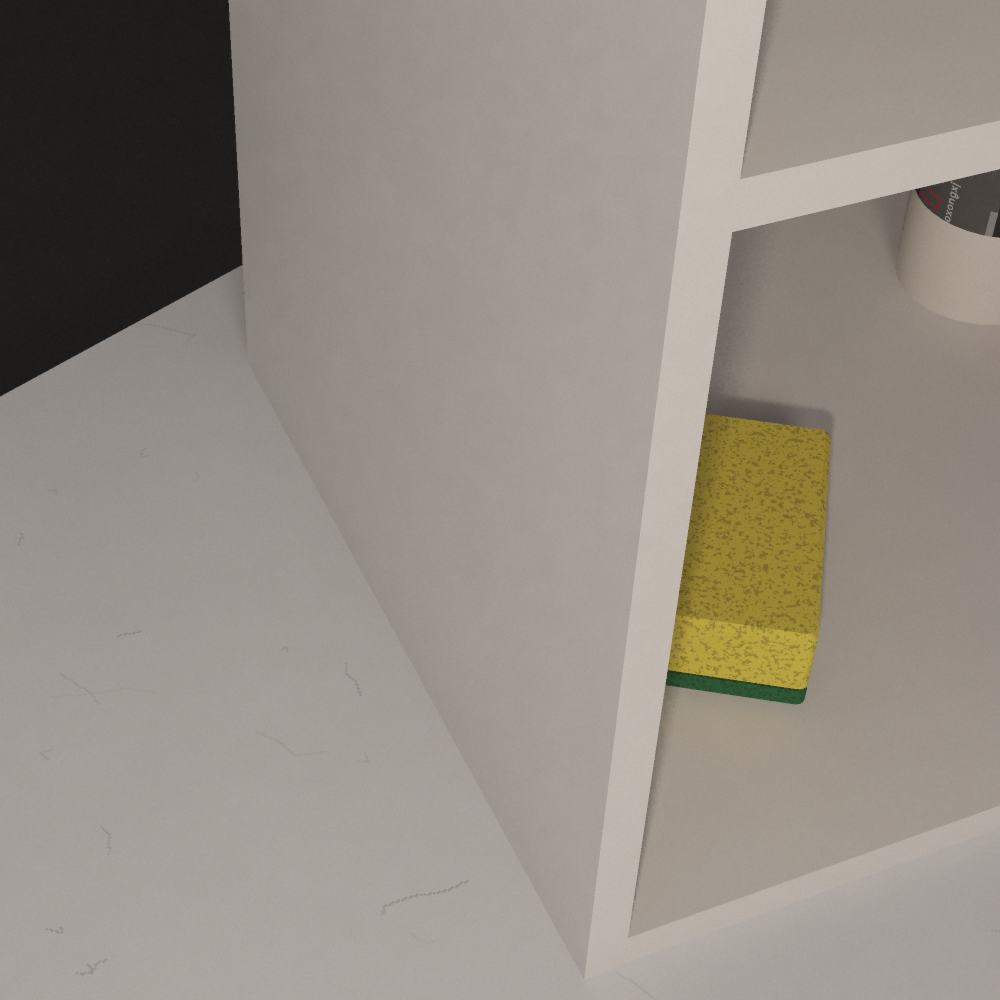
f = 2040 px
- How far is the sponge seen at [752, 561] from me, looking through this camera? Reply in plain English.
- That's 24.7 inches.
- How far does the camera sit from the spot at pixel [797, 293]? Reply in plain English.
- Looks like 30.7 inches.
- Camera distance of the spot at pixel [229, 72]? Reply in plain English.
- It's 89.4 inches away.
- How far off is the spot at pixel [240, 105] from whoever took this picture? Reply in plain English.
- The depth is 26.4 inches.
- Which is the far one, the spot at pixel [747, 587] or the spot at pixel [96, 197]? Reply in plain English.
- The spot at pixel [96, 197], I'd say.
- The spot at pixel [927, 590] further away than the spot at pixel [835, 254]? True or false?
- False.
